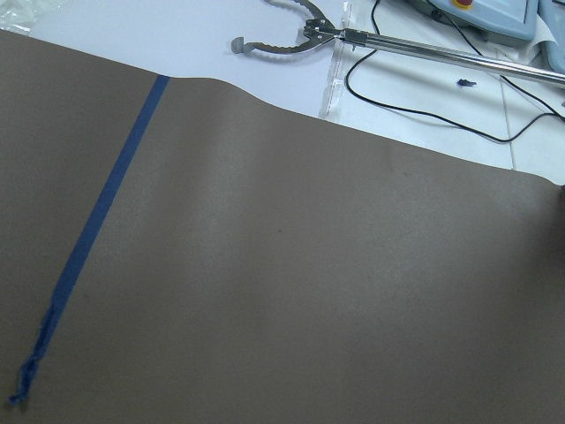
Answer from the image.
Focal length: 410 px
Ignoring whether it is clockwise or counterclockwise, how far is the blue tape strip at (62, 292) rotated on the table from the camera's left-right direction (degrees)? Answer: 80 degrees.
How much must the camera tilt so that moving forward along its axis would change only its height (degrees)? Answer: 32 degrees.
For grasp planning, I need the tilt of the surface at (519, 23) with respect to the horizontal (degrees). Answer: 7 degrees.
